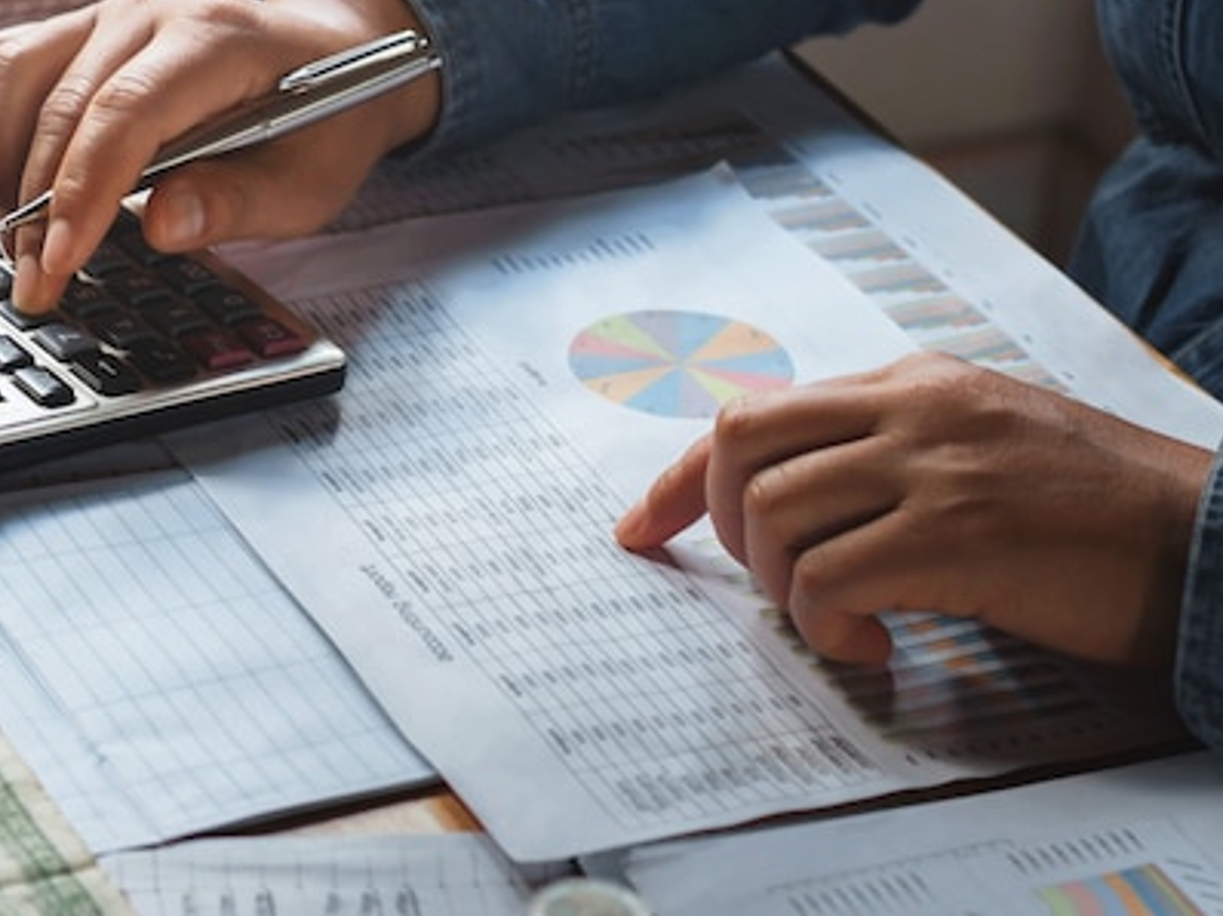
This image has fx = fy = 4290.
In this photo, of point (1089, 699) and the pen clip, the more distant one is the pen clip.
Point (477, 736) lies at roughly 949 mm from the camera.
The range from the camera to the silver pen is 1117 mm.
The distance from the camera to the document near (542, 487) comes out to 1034 mm.
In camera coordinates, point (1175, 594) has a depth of 986 mm.
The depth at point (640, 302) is 1116 mm.
